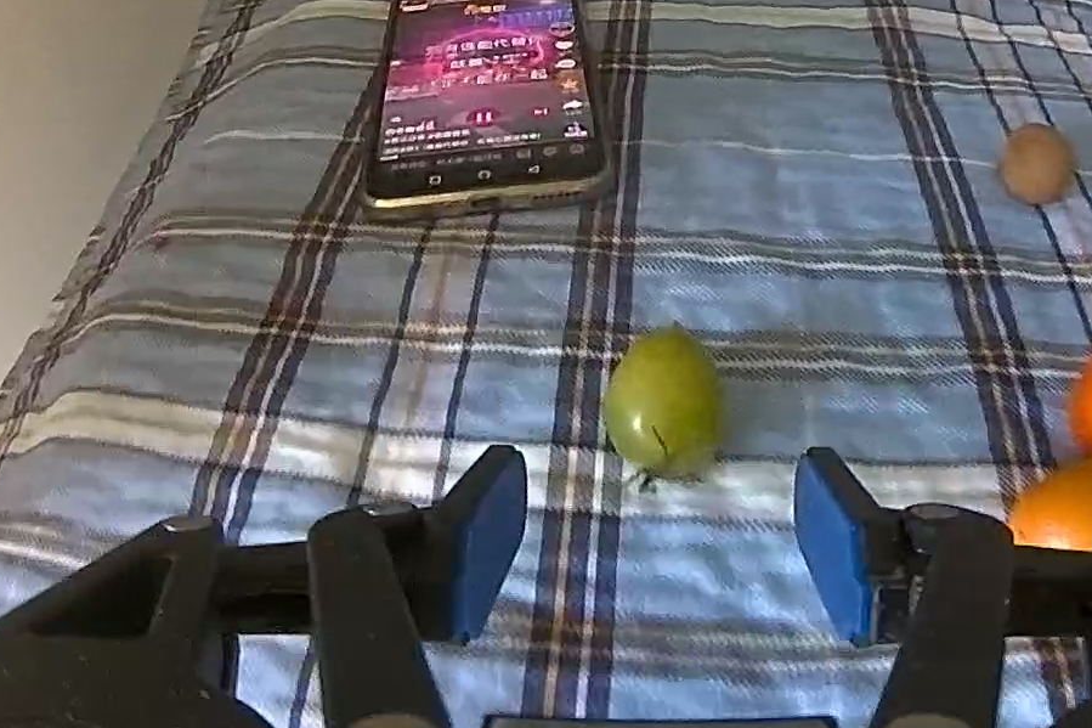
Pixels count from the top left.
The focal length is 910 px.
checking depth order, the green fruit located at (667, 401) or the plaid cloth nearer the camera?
The green fruit
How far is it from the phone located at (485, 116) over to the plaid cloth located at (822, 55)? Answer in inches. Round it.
5 in
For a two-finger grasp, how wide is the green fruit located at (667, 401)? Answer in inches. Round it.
1 in
